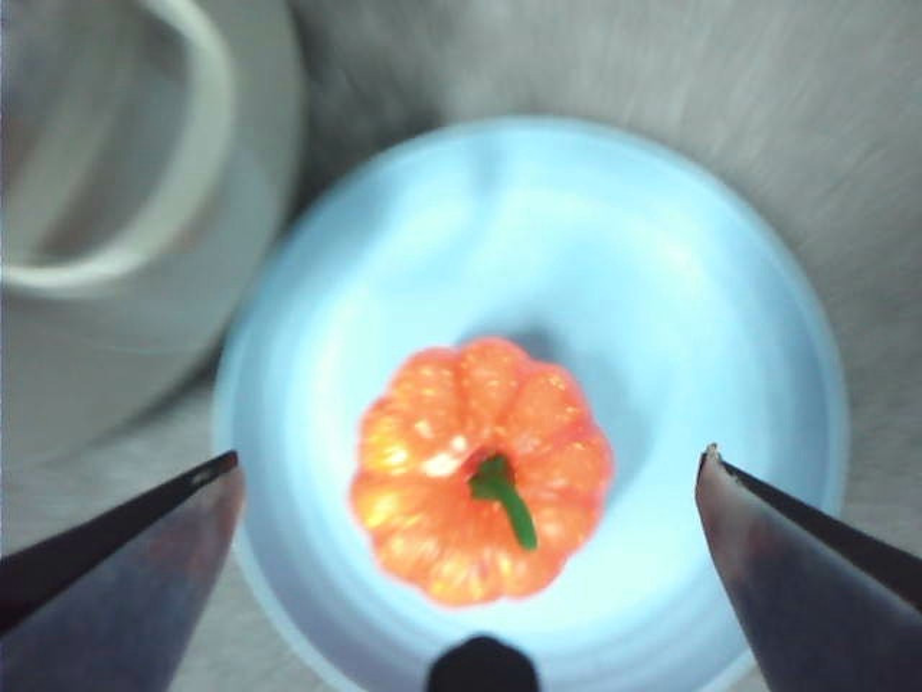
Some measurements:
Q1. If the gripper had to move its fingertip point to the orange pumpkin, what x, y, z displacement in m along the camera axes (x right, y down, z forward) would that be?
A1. (0.003, 0.011, 0.039)

